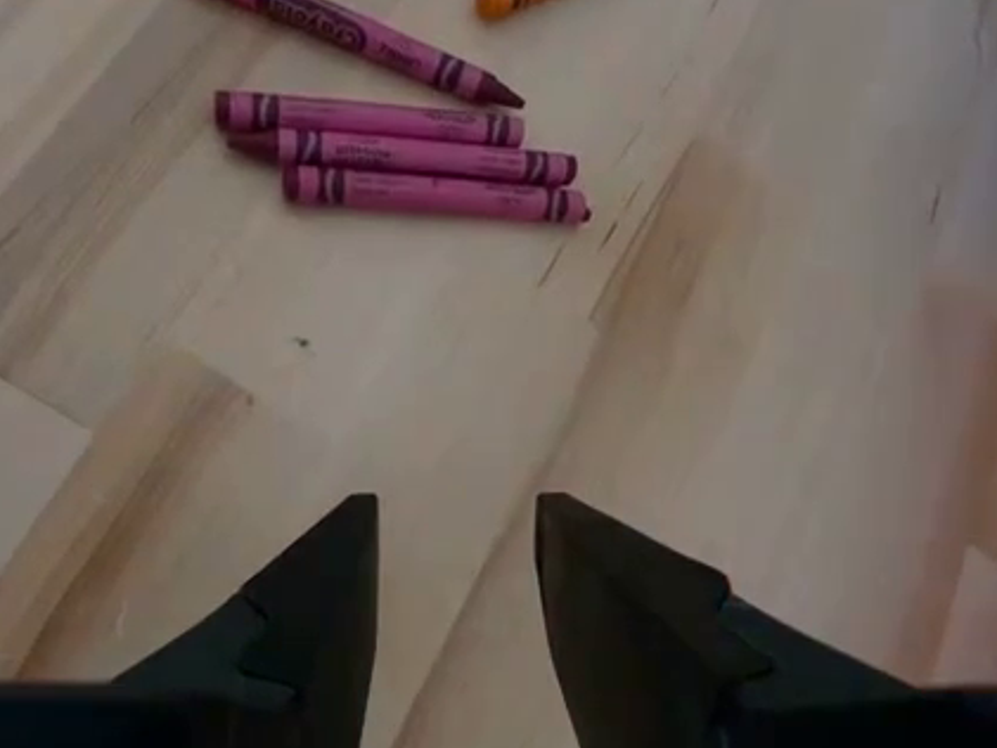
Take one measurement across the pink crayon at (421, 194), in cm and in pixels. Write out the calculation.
Real size ≈ 8.1 cm
Opposite edges: (282, 183), (586, 208)
Size in the image = √((586 − 282)² + (208 − 183)²) = 305 px
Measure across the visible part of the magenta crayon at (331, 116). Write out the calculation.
Real size ≈ 8.0 cm
Opposite edges: (215, 110), (525, 127)
Size in the image = √((525 − 215)² + (127 − 110)²) = 310 px
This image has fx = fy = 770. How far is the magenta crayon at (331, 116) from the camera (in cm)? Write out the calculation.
Distance = focal length × real size / size in the image = 770 × 8.0 / 310 = 19.9 cm
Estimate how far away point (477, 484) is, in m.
0.190
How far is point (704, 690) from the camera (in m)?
0.063
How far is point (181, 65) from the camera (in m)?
0.186
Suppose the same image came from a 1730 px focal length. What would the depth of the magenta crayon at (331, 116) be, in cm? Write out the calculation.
Distance = focal length × real size / size in the image = 1730 × 8.0 / 310 = 44.6 cm
